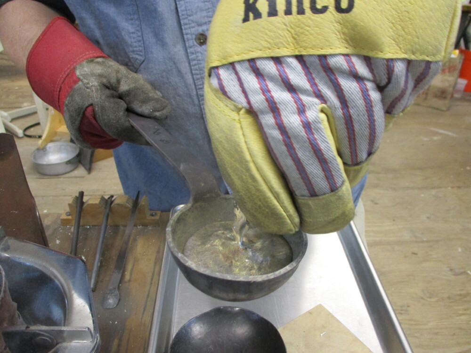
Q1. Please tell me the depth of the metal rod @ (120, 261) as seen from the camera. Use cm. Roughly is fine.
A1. 61

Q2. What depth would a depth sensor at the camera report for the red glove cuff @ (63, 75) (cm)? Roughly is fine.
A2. 55

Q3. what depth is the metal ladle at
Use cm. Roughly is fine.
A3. 53

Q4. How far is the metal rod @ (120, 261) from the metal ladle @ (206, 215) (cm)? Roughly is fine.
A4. 15

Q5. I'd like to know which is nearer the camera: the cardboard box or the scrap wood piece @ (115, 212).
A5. scrap wood piece

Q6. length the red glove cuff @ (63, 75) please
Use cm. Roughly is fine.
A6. 15

